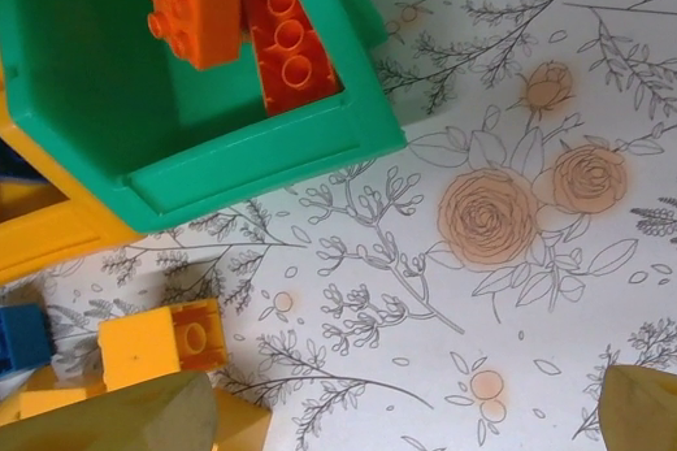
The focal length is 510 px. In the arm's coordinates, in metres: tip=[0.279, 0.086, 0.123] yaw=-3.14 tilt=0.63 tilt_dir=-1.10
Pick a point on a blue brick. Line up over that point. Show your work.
Blue brick: pixel (8, 339)
Going straight down, the gripper lands at: (492, 318)
Gap right in the picture ≈ -0.228 m
Gap up in the picture ≈ -0.013 m
Picture right, in the arm's axes = (cos(yaw), sin(yaw)) = (cos(-3.14), sin(-3.14)) = (-1.000, -0.002)
Picture up, in the arm's axes = (-sin(yaw), cos(yaw)) = (0.002, -1.000)
Move = gap right · picture right + gap up · picture up = -0.228 · (-1.000, -0.002) + (-0.013) · (0.002, -1.000) = (0.228, 0.013) m
Target = tip + move = (0.279, 0.086) + (0.228, 0.013) = (0.507, 0.099) m
Distance to move = √(0.228² + 0.013²) = 0.228 m
Lined up before moving (within 0.02 m)? 0.228 ≥ 0.02, so no
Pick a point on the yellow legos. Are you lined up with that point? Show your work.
Yellow legos: pixel (157, 342)
Going straight down, the gripper lands at: (492, 318)
Gap right in the picture ≈ -0.131 m
Gap up in the picture ≈ -0.009 m
Picture right, in the arm's axes = (cos(yaw), sin(yaw)) = (cos(-3.14), sin(-3.14)) = (-1.000, -0.002)
Picture up, in the arm's axes = (-sin(yaw), cos(yaw)) = (0.002, -1.000)
Move = gap right · picture right + gap up · picture up = -0.131 · (-1.000, -0.002) + (-0.009) · (0.002, -1.000) = (0.131, 0.009) m
Target = tip + move = (0.279, 0.086) + (0.131, 0.009) = (0.410, 0.095) m
Distance to move = √(0.131² + 0.009²) = 0.131 m
Lined up (within 0.02 m)? 0.131 ≥ 0.02, so no
